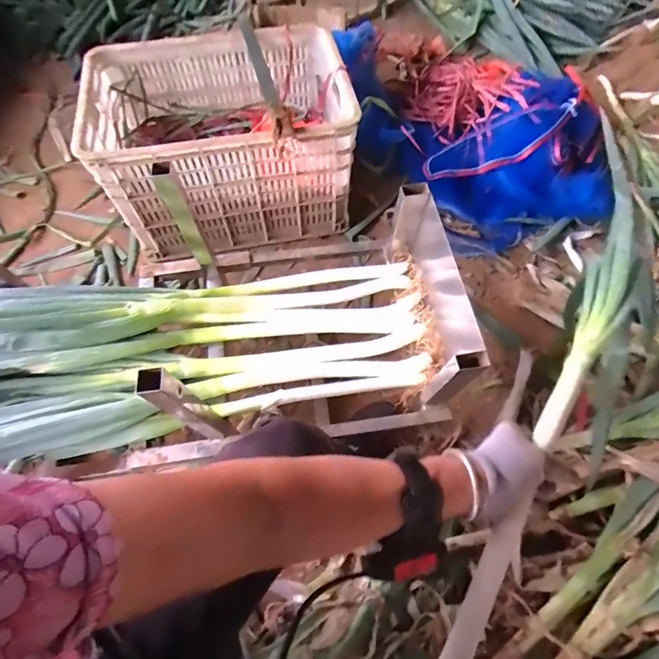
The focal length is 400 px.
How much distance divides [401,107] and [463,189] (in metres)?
0.327

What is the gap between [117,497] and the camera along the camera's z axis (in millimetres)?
222

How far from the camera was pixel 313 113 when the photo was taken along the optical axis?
3.092 feet

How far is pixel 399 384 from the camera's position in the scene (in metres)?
0.616

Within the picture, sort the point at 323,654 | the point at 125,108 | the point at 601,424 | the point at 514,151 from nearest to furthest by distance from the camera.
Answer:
1. the point at 323,654
2. the point at 601,424
3. the point at 125,108
4. the point at 514,151

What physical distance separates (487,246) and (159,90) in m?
0.825

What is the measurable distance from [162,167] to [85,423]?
0.354 m

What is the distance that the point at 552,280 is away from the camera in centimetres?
91.0

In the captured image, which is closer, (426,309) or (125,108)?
(426,309)

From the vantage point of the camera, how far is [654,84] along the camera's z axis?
3.853 feet

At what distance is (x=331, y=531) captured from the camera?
0.294 metres

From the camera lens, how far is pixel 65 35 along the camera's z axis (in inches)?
44.11

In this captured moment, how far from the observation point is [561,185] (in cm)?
99.9

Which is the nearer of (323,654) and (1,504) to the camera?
(1,504)

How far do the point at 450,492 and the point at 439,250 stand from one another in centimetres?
43.5

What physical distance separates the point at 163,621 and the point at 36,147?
142.3 cm

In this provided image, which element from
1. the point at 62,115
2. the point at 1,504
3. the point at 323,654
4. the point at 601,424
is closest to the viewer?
the point at 1,504

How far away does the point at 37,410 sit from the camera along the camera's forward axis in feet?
1.854

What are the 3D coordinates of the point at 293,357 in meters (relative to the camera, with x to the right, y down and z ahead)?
(-0.056, 0.044, 0.627)

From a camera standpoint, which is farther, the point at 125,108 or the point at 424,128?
the point at 424,128

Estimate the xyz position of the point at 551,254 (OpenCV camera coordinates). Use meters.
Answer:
(0.528, -0.177, 0.956)

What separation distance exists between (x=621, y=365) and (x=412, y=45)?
120.2 cm

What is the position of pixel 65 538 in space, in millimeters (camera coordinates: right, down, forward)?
(-116, 92, 176)
